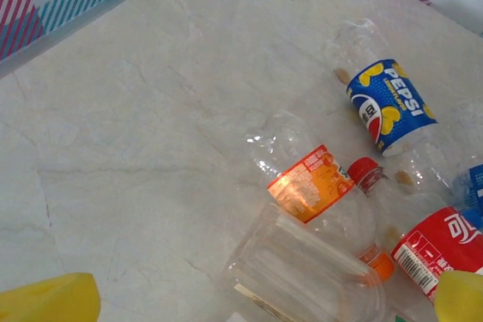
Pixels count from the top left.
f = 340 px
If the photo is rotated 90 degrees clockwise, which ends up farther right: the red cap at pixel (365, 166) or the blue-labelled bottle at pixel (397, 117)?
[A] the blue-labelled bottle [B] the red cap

A

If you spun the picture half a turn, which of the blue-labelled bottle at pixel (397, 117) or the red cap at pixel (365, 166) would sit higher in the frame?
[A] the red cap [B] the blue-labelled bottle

A

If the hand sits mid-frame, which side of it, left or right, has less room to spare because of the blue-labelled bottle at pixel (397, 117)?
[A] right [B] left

A

